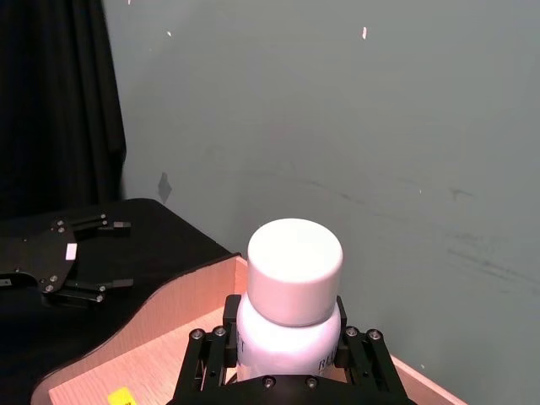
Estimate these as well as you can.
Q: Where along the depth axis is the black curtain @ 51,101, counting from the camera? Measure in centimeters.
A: 82.1 cm
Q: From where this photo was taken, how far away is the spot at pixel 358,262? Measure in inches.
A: 16.4 in
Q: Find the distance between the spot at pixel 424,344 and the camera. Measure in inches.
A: 14.6 in
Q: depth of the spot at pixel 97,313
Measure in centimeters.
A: 43.5 cm
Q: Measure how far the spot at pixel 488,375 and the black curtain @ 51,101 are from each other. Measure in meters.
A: 1.001 m
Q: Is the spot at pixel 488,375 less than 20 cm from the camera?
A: no
